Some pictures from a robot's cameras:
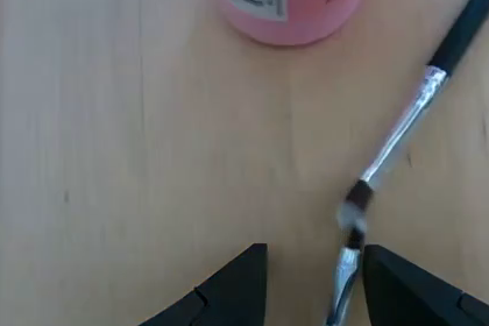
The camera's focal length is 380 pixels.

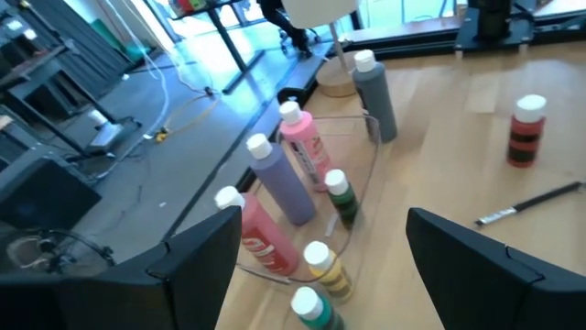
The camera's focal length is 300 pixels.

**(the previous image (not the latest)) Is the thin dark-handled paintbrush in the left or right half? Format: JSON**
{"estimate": "right"}

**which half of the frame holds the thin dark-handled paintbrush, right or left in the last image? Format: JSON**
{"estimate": "right"}

